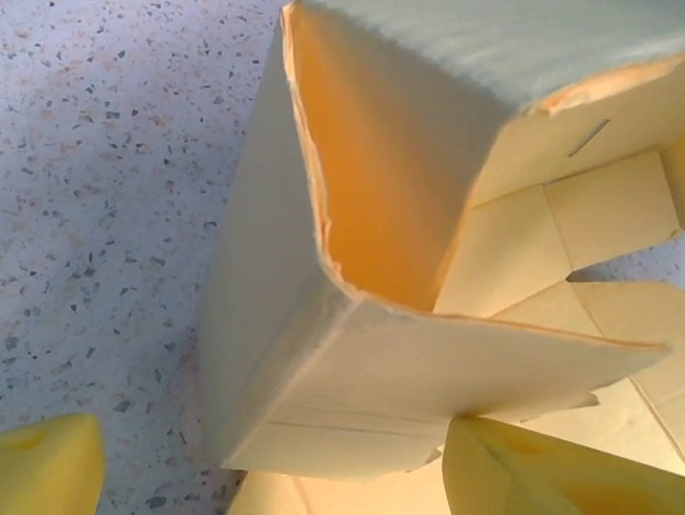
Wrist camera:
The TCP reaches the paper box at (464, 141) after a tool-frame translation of 0.8 in to the right, 2.2 in up and 0.4 in back.
